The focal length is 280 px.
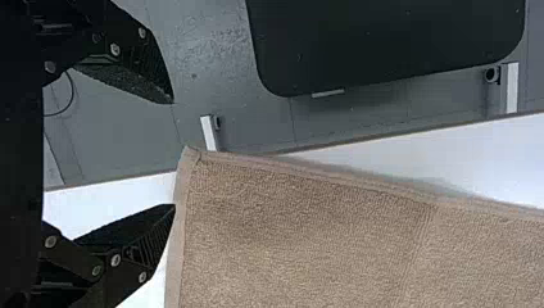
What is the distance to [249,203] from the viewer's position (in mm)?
214

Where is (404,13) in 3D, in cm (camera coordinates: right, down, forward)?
(27.2, -29.5, 58.4)

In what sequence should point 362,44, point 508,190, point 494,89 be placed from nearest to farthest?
1. point 508,190
2. point 362,44
3. point 494,89

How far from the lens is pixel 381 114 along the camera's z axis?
3.153 ft

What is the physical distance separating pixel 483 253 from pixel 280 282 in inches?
6.46

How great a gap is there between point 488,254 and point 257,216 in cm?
18.7

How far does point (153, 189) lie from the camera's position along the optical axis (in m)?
0.221

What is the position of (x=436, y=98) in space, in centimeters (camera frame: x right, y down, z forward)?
(54.6, -18.6, 94.2)

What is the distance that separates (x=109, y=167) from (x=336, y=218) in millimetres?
1062

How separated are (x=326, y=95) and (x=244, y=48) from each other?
31.7 centimetres

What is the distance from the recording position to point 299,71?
0.627 m

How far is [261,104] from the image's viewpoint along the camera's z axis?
38.01 inches

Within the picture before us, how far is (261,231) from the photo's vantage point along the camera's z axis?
22.0 cm

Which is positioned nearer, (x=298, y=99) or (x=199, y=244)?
(x=199, y=244)

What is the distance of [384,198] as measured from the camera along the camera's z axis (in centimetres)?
21.0

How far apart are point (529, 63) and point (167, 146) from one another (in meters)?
1.258

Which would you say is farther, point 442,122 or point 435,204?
point 442,122

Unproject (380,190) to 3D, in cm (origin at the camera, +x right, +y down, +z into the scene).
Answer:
(7.8, 2.8, 20.9)

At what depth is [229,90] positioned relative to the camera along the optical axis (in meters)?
0.958

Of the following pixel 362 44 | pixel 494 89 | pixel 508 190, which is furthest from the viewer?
pixel 494 89

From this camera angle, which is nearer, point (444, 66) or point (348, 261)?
point (348, 261)

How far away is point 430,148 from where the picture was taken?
0.203 m

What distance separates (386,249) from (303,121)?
77.7 cm
